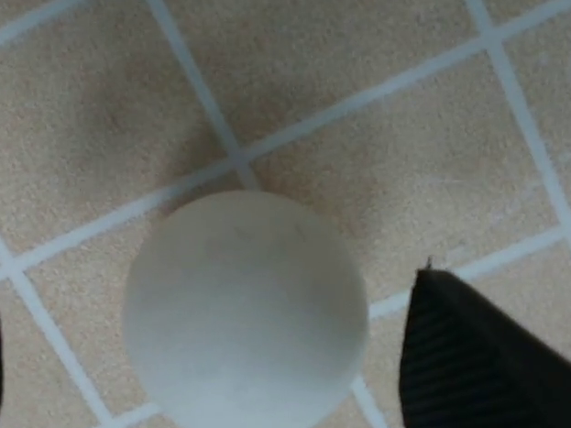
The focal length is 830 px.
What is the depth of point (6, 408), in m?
0.164
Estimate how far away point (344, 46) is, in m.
0.143
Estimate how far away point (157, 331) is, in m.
0.124
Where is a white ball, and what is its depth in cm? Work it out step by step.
Pixel: (244, 288)
Edge pixels: (123, 318), (367, 318)
Size in pixels = 367 - 123 = 244 px
Real size ~ 3.7 cm
Distance = focal length * real size / size in pixels = 830 * 3.7 / 244 = 12.6 cm
